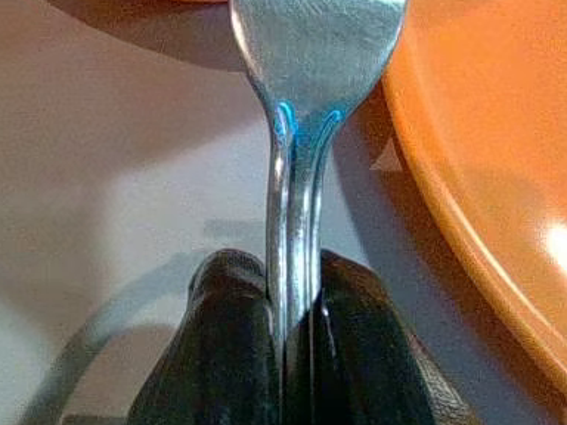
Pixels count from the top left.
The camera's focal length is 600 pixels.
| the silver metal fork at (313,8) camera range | 4 inches |
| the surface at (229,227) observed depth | 5 inches |
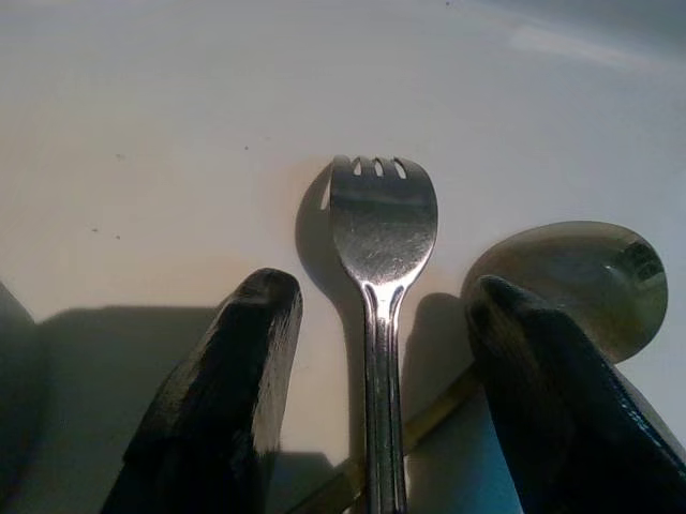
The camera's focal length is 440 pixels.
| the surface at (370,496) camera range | 3 inches |
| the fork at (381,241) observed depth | 4 inches |
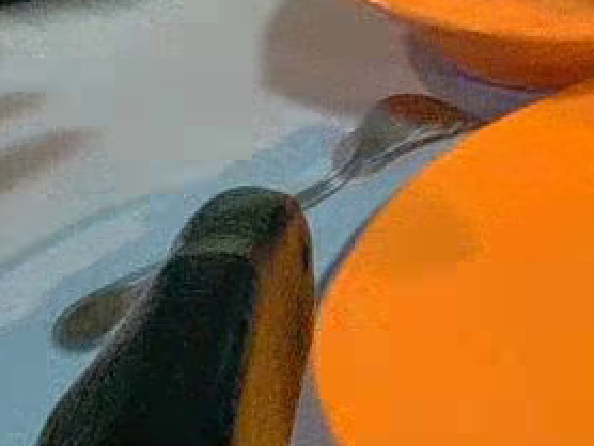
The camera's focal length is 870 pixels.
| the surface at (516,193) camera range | 11 inches |
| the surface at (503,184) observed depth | 11 inches |
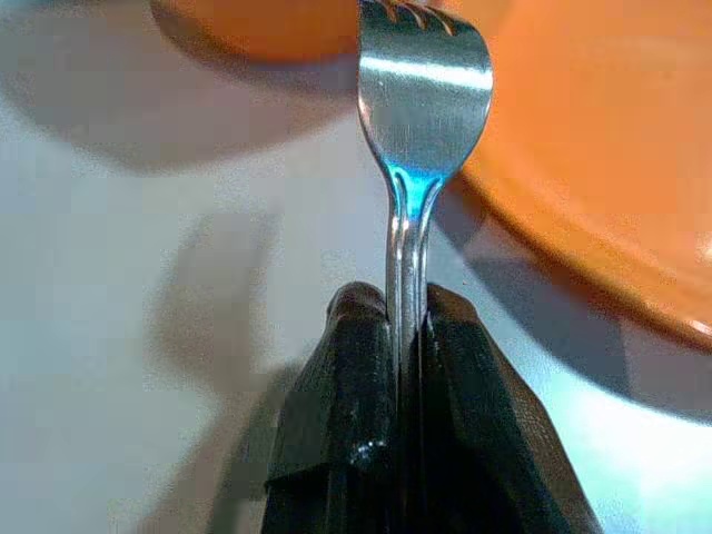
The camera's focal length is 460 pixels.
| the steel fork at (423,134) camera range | 4 inches |
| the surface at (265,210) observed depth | 6 inches |
